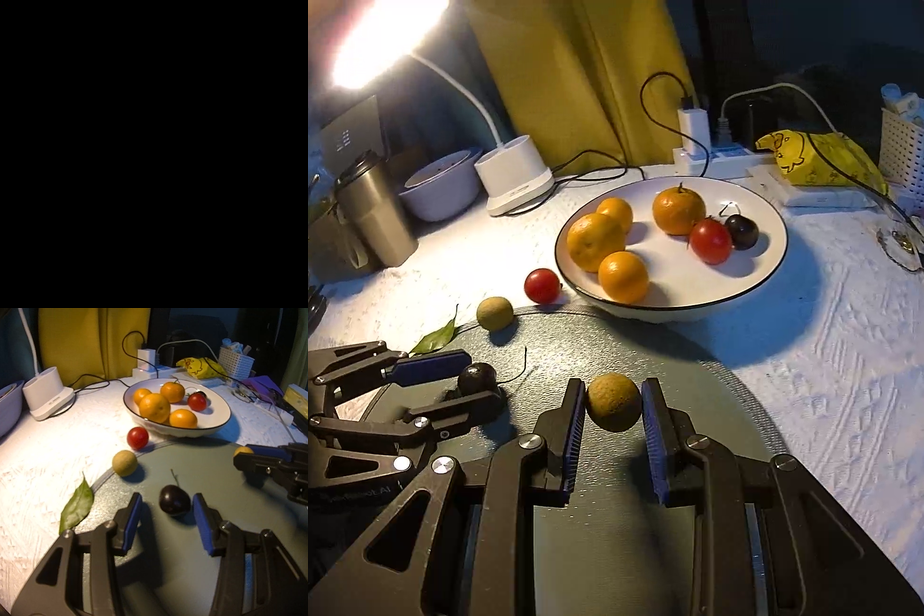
[request] farther from camera: the white textured cloth @ (x=49, y=459) or the green leaf @ (x=77, y=507)? Answer in a sentence.
[reply] That would be the white textured cloth.
[request] Give the 3D distance separating the white textured cloth @ (x=49, y=459) and the spot at (x=247, y=489). (Unit: centimetres) Answer in a sentence.
[reply] It's about 25.2 cm.
[request] Can you tell if the tan longan @ (x=124, y=463) is closer to the camera than the dark stemmed cherry @ (x=174, y=503)? (Y/N)
[reply] N.
[request] Between the round grey-green mat @ (x=215, y=473) and the spot at (x=140, y=390), which is nearer the lens? Answer in a sentence.
[reply] The round grey-green mat @ (x=215, y=473) is closer to the camera.
